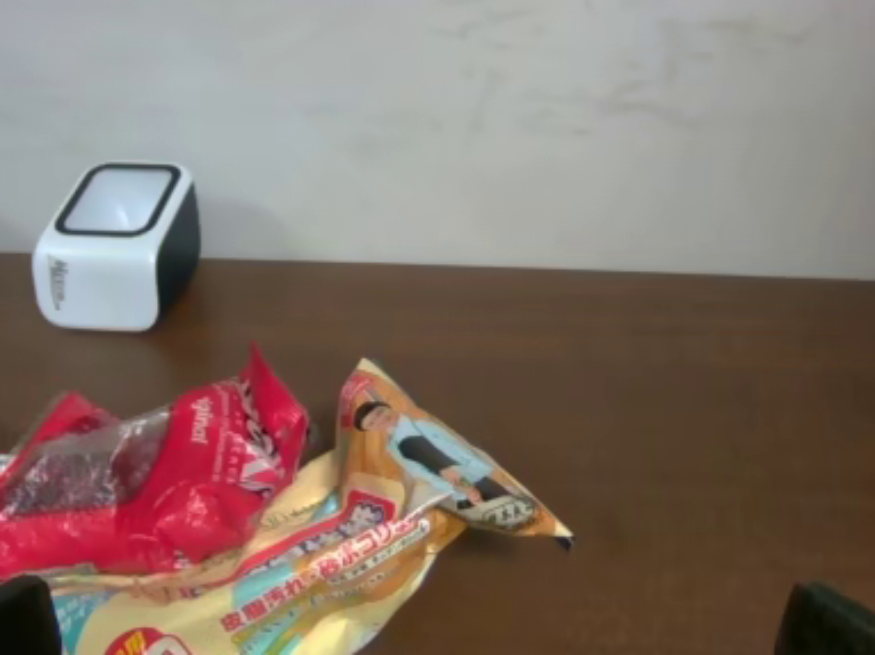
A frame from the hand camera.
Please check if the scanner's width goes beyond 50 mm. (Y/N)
Y

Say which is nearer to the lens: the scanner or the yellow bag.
the yellow bag

